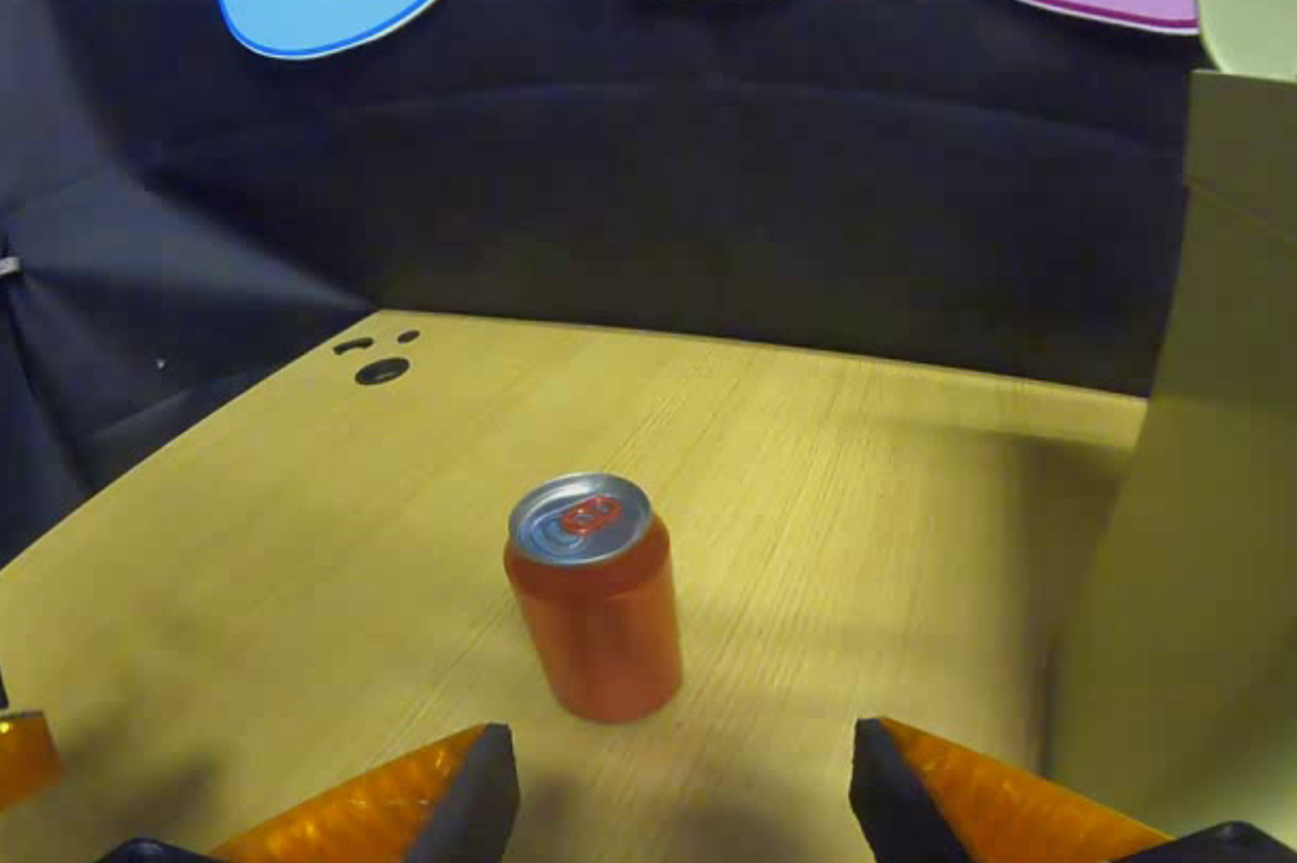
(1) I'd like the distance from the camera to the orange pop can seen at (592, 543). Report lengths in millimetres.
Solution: 237 millimetres.
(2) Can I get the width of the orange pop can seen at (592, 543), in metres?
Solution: 0.058 metres.
